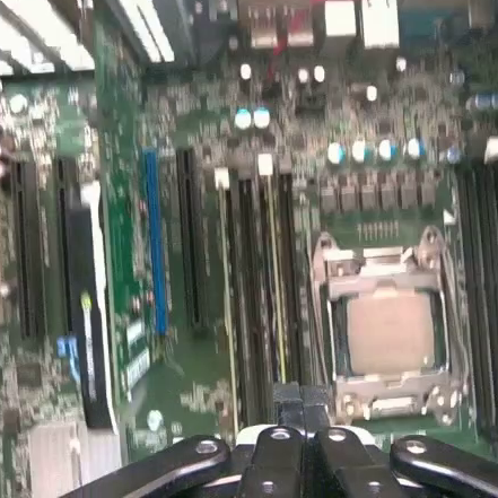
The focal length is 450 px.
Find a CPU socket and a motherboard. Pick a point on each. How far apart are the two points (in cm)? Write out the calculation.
CPU socket: pixel (382, 311), depth: about 22.5 cm
Motherboard: pixel (151, 249), depth: about 21.7 cm
Gap across the image: about 11.8 cm
Depth gap = 22.5 - 21.7 = 0.8 cm
Straight-line distance = sqrt(gap across the image^2 + depth gap^2) = sqrt(11.8^2 + 0.8^2) = 11.8 cm
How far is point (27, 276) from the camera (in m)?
0.217
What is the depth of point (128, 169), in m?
0.186
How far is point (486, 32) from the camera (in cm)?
22.3
